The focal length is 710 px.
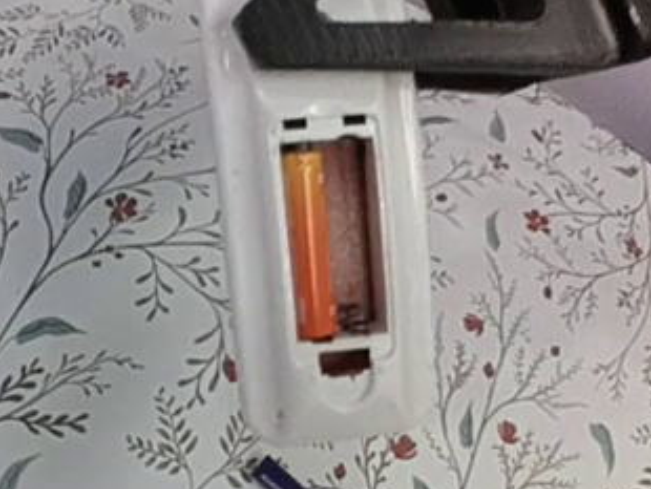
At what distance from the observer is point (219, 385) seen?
283 mm

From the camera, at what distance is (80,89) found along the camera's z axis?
35.9cm

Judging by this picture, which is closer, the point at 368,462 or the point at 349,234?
the point at 349,234

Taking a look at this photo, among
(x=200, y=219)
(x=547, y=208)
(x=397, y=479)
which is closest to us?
(x=397, y=479)

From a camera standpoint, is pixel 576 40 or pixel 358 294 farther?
pixel 358 294

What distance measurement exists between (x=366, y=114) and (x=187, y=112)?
0.230m

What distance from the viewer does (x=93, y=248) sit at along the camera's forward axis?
0.991 feet

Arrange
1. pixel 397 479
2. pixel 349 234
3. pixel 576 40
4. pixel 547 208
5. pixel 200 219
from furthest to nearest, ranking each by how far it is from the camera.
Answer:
pixel 547 208, pixel 200 219, pixel 397 479, pixel 349 234, pixel 576 40

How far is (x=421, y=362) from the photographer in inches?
6.67

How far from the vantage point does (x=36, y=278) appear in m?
0.284

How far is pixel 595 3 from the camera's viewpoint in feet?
0.478

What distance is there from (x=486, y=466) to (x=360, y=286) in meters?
0.171

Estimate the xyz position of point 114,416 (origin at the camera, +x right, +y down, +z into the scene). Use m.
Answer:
(-0.080, 0.065, 0.260)

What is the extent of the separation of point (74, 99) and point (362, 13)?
0.787 ft

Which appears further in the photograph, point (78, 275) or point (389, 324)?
point (78, 275)

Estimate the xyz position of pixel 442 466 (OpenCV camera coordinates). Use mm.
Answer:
(51, 94, 294)

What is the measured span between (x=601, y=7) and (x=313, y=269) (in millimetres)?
88

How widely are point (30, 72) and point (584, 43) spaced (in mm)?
302

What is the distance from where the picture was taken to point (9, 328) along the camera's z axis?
0.874 feet

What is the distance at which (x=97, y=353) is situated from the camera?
27.3 centimetres

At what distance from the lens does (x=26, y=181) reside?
0.312 meters

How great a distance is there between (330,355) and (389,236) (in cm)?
3.1

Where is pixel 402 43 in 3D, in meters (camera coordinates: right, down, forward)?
(0.017, -0.043, 0.150)
